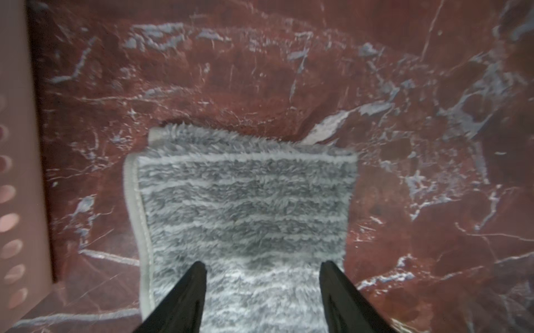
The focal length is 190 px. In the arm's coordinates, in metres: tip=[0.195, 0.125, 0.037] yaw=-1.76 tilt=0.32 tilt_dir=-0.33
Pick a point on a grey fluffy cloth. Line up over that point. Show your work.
Grey fluffy cloth: pixel (238, 202)
Going straight down, the gripper lands at: (261, 240)
Error right in the picture ≈ -0.015 m
Error up in the picture ≈ 0.024 m
Picture right, in the arm's axes = (cos(yaw), sin(yaw)) = (cos(-1.76), sin(-1.76)) = (-0.188, -0.982)
Picture up, in the arm's axes = (-sin(yaw), cos(yaw)) = (0.982, -0.188)
Move = error right * picture right + error up * picture up = -0.015 * (-0.188, -0.982) + 0.024 * (0.982, -0.188) = (0.026, 0.010) m
New position = tip + move = (0.195, 0.125) + (0.026, 0.010) = (0.221, 0.135) m
Distance to move = sqrt(0.026^2 + 0.010^2) = 0.028 m
Lined up before the move (within 0.02 m)? 0.028 >= 0.02, so no
